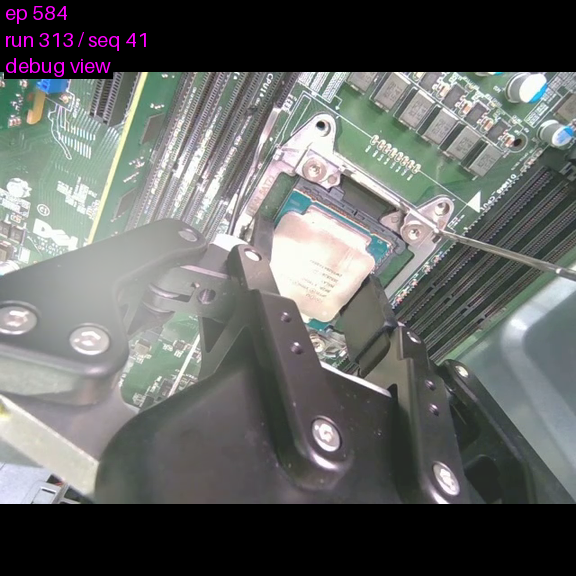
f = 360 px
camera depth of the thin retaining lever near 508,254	11.1 cm
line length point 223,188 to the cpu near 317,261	4.6 cm
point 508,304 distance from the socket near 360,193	8.7 cm
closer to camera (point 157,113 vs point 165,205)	point 157,113
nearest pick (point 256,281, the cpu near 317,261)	point 256,281
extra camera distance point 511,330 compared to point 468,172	3.1 cm
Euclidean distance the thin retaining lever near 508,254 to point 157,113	12.0 cm
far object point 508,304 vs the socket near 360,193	point 508,304
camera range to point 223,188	13.9 cm
